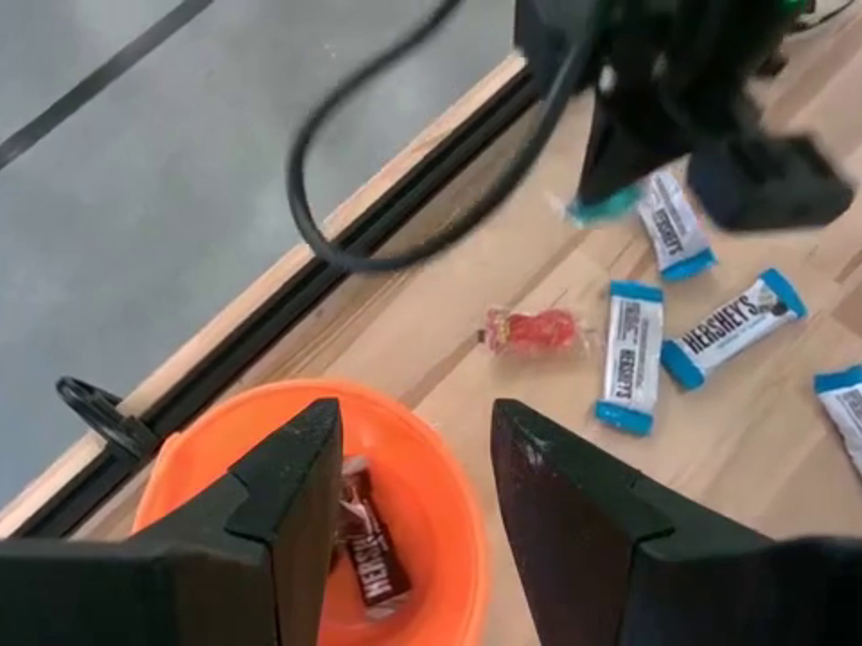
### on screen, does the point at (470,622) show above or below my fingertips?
below

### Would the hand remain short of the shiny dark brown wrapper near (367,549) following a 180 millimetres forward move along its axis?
nope

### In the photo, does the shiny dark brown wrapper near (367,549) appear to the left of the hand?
yep

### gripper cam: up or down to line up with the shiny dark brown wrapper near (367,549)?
down

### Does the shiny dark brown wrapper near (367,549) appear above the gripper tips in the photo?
nope

